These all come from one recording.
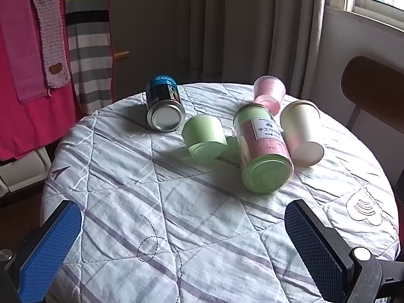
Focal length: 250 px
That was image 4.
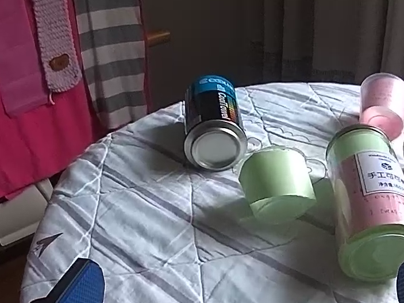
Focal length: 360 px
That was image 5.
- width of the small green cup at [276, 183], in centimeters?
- Approximately 6 cm
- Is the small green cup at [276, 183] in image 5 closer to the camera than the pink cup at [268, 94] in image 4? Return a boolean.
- True
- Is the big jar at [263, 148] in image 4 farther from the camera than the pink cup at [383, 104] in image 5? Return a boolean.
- False
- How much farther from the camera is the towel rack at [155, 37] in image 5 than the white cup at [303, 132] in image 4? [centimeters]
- 70 cm
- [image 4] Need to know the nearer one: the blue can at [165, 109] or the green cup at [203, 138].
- The green cup
